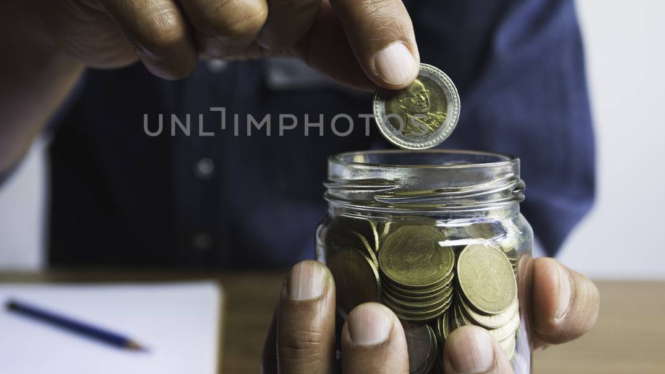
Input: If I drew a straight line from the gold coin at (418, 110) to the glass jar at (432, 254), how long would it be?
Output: Roughly 5.1 cm.
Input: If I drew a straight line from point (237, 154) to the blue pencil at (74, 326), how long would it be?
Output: Roughly 21.0 cm.
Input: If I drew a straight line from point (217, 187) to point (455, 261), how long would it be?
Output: Roughly 39.2 cm.
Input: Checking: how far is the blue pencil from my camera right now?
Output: Roughly 48.5 cm.
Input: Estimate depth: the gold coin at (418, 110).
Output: That's 32.4 cm.
